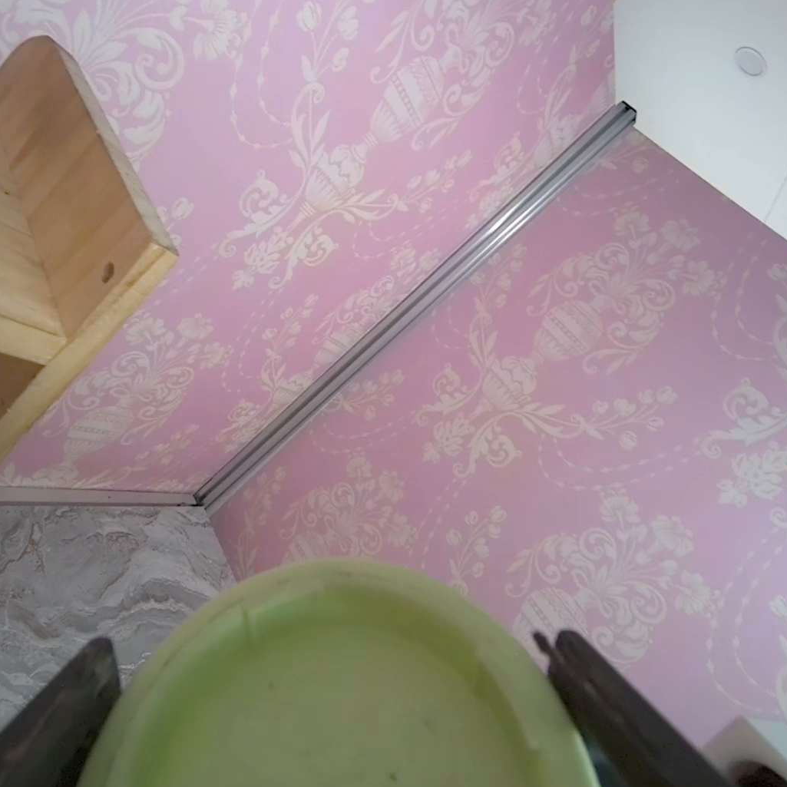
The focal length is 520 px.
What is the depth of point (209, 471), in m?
0.958
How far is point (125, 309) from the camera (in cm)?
20.2
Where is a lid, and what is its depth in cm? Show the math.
Location: (338, 701)
Edges: (121, 696), (556, 696)
Apparent size = 556 − 121 = 435 px
Physical size ≈ 6.8 cm
Distance = focal length × physical size / apparent size = 520 × 6.8 / 435 = 8.1 cm
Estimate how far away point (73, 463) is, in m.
0.722
